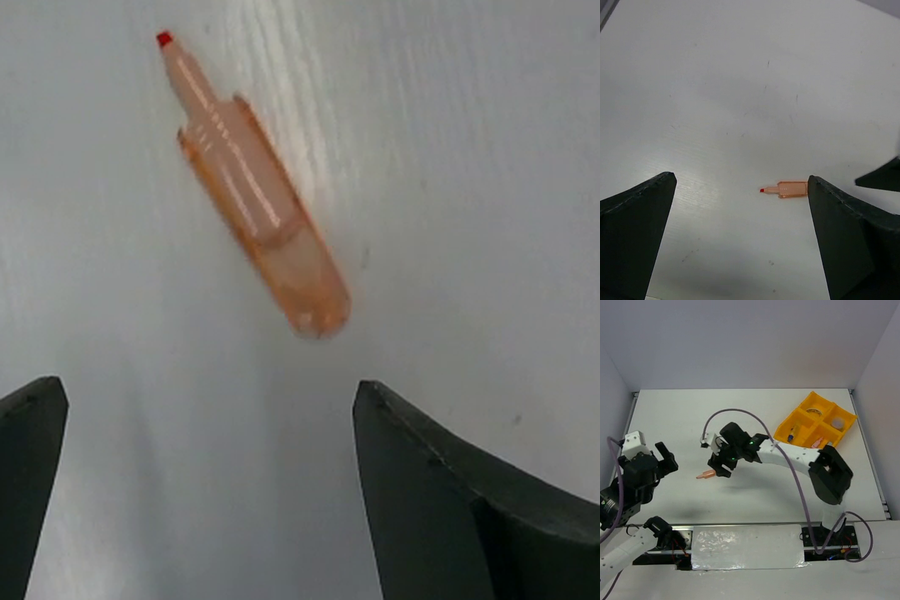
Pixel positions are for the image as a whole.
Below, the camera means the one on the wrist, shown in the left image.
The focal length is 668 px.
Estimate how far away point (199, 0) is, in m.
0.224
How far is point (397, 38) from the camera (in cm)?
22.0
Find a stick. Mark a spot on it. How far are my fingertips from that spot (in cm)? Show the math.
Where the fingertips would meet: at (205, 394), depth: about 14.9 cm
Stick: at (260, 199), depth: about 21.9 cm
Forward = object depth - fingertip depth = 21.9 - 14.9 = 7.0 cm
Right of the fingertips: about 1.5 cm
Down from the fingertips: about -5.5 cm
Total distance = sqrt(forward^2 + right^2 + down^2) = sqrt(7.0^2 + 1.5^2 + (-5.5)^2) = 9.0 cm
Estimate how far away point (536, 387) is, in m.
0.229
